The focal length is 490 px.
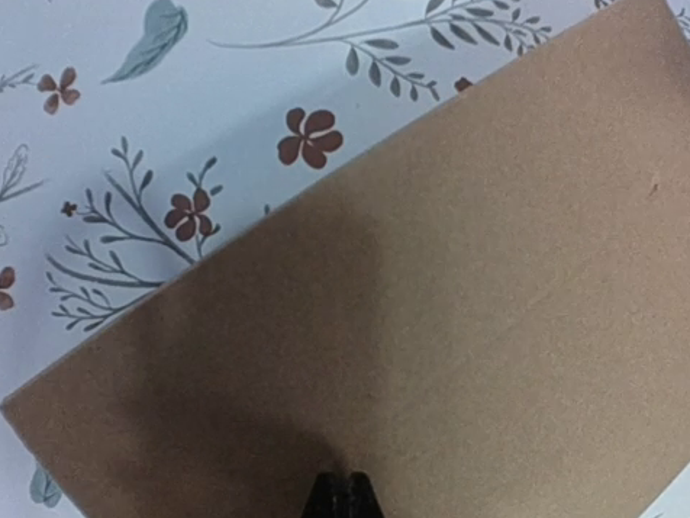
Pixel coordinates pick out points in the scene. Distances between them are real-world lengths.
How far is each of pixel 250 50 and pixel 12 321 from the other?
95 mm

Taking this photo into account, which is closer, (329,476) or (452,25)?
(329,476)

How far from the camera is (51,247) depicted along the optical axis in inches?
4.37

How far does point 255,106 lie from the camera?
0.394 ft

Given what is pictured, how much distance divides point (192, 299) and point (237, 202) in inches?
1.36

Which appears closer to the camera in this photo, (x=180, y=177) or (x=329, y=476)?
(x=329, y=476)

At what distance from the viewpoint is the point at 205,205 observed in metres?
0.119

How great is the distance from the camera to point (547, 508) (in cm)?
10.6

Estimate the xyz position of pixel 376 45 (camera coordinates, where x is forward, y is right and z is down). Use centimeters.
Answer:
(12.5, 0.9, -5.8)

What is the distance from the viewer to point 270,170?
0.122 meters

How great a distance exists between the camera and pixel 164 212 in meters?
0.117

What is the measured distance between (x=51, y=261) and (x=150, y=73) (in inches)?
2.15

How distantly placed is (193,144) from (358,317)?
60mm

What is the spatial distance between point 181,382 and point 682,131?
14.0cm

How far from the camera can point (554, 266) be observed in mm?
104

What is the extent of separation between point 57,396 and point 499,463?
97 millimetres

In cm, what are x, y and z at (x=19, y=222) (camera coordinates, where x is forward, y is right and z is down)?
(10.9, -8.4, -0.9)

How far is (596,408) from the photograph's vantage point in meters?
0.107

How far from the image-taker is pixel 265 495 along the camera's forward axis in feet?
0.310

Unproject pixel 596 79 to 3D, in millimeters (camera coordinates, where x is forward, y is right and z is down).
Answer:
(108, 64, -45)
